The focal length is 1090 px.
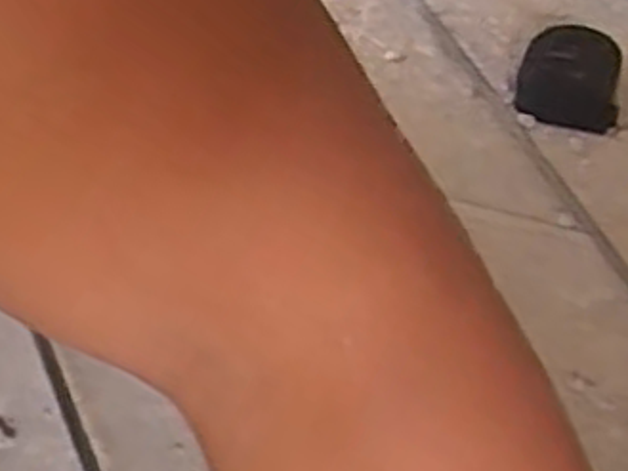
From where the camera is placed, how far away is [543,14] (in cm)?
76.7

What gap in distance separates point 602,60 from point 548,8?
128 millimetres

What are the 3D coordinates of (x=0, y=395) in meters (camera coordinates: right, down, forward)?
(-0.146, 0.075, 0.548)

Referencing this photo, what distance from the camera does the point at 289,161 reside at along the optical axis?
199mm

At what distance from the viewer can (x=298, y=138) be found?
201 millimetres

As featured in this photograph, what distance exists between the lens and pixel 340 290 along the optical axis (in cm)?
20.2

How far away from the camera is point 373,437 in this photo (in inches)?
8.00

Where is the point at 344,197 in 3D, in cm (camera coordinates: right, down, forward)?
(0.6, -0.7, 20.4)

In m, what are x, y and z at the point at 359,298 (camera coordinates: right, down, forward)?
(0.009, 0.012, 0.203)

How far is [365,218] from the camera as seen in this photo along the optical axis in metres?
0.205

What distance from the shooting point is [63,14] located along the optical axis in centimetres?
17.6

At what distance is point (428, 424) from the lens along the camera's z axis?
0.665ft

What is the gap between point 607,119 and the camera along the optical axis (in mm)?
650
